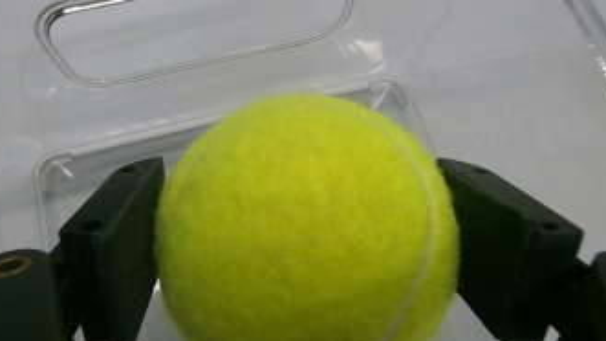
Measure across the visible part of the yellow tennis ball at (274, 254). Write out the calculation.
Real size ≈ 6.8 cm
Edge pixels: (161, 281), (452, 213)
Size in the image = √((452 - 161)² + (281 - 213)²) = 299 px
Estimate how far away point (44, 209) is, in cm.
15.0
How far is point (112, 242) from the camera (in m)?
0.076
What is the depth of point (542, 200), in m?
0.154
